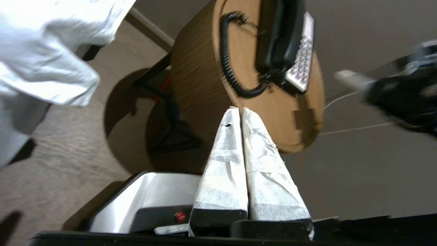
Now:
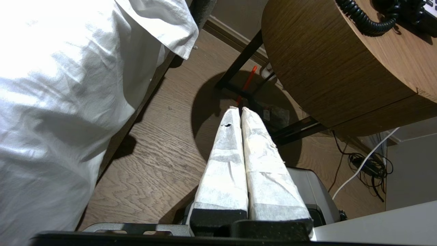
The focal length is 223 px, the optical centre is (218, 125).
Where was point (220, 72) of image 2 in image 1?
[140, 68]
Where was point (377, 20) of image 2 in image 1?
[254, 84]
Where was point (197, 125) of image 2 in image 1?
[110, 125]
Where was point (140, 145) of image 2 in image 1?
[41, 148]
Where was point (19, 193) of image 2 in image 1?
out of view
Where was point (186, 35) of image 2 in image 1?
[83, 91]
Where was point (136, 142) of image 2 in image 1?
[35, 144]
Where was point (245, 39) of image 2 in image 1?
[168, 38]
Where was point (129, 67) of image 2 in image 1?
[19, 111]
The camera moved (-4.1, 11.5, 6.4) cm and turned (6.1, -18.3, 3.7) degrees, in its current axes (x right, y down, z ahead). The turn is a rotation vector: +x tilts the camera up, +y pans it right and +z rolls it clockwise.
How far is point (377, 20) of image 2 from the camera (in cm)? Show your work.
Match in image 1: (254, 84)
Lens distortion: small
Corrected for the turn = (254, 84) rotated by (-6.1, 18.3, -3.7) degrees = (330, 100)
Parallax in y = 100 − 20 = 80 px
Pixels from centre = 100 − 125 = -25 px
Depth = (focal length × move down − pixels from centre × move ahead) / parallax = (223 × 11.5 − (-25) × 6.4) / 80 = (2564.5 − (-160)) / 80 = 2724.5 / 80 = 34.1 cm
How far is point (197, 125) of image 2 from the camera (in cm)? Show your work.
Match in image 1: (110, 125)
Lens distortion: small
Corrected for the turn = (110, 125) rotated by (-6.1, 18.3, -3.7) degrees = (189, 152)
Parallax in y = 152 − 125 = 27 px
Pixels from centre = 152 − 125 = 27 px
Depth = (focal length × move down − pixels from centre × move ahead) / parallax = (223 × 11.5 − 27 × 6.4) / 27 = (2564.5 − 172.8) / 27 = 2391.7 / 27 = 88.6 cm
